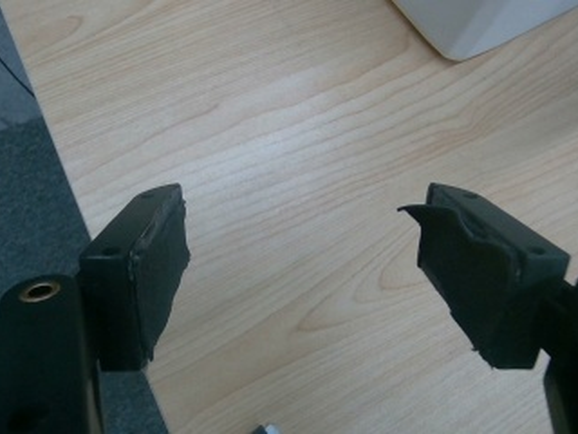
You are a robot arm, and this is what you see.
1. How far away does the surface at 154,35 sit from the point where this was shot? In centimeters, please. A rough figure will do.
Roughly 24 cm.
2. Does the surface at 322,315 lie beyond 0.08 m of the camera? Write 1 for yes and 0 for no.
1
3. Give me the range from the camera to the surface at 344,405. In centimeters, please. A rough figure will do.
Roughly 18 cm.
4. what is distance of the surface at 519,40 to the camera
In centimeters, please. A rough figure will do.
Roughly 26 cm.
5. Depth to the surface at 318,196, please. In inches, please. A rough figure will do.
Roughly 8 in.
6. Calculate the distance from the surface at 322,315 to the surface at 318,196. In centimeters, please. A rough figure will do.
Roughly 6 cm.
